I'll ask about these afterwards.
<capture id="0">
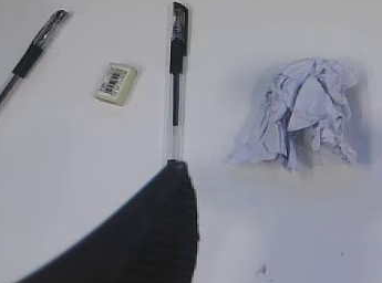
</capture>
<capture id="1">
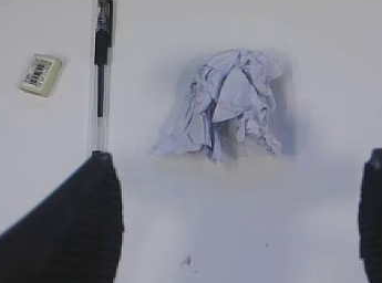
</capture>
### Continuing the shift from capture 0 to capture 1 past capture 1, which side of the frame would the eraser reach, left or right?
Left

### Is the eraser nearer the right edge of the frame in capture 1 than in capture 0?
No

